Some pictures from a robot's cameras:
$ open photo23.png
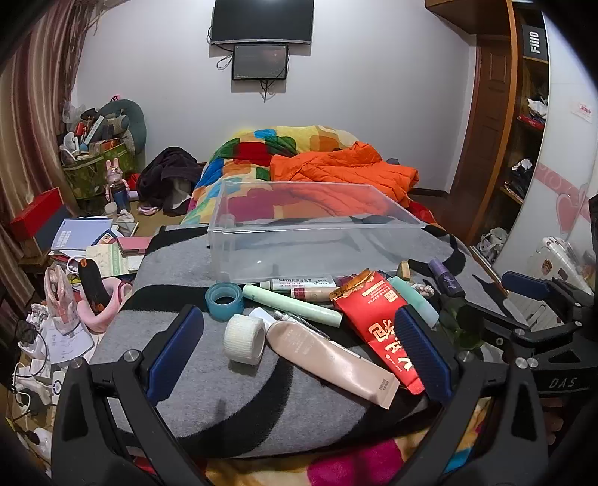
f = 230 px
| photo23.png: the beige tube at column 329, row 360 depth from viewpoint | 16.6 centimetres. |
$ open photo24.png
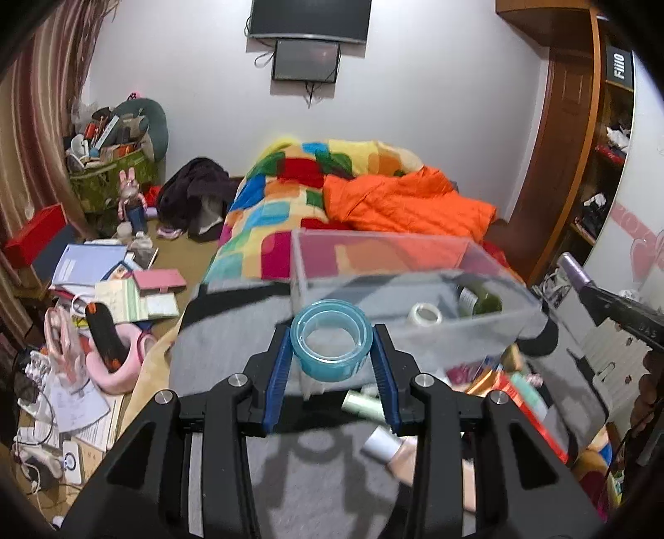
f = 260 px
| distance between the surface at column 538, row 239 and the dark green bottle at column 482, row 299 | 220.4 centimetres. |
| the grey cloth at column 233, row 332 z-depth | 24.1 centimetres. |
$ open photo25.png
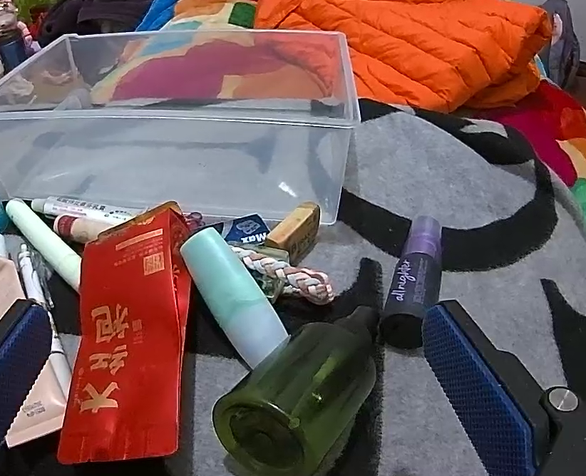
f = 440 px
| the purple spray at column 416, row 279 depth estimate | 20.8 centimetres. |
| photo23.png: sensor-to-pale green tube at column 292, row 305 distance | 22.0 centimetres. |
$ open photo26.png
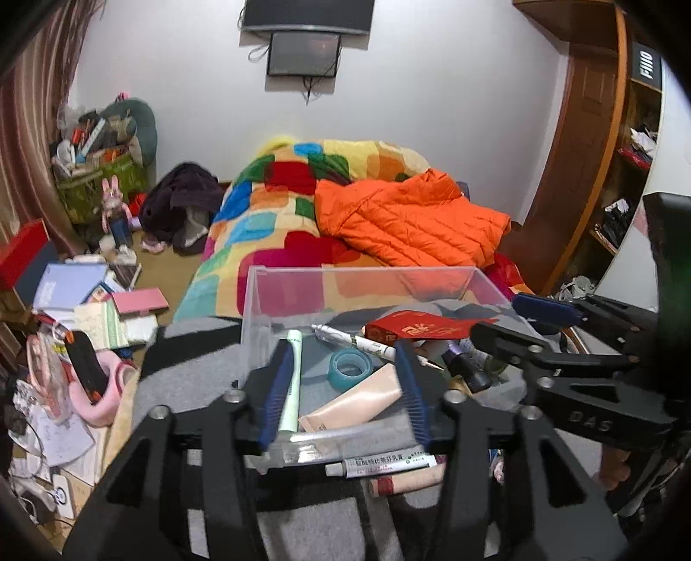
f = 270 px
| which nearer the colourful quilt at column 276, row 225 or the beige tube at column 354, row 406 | The beige tube. |
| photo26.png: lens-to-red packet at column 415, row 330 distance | 22.2 centimetres. |
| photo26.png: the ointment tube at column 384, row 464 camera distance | 15.8 centimetres. |
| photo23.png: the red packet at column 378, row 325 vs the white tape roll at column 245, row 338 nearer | The white tape roll. |
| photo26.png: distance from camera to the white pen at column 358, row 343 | 23.8 centimetres. |
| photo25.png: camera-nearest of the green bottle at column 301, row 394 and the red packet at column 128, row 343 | The green bottle. |
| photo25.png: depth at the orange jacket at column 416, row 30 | 54.3 centimetres. |
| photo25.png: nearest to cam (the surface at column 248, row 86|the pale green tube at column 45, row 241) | The pale green tube at column 45, row 241. |
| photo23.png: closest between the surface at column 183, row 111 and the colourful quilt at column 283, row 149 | The colourful quilt at column 283, row 149. |
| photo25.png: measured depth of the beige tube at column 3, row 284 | 20.3 centimetres. |
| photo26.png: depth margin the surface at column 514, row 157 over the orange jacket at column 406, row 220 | 116.0 centimetres. |
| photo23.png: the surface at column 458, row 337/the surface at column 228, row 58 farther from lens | The surface at column 228, row 58. |
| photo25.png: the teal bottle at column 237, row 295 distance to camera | 19.3 centimetres. |
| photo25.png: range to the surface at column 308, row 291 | 20.5 centimetres. |
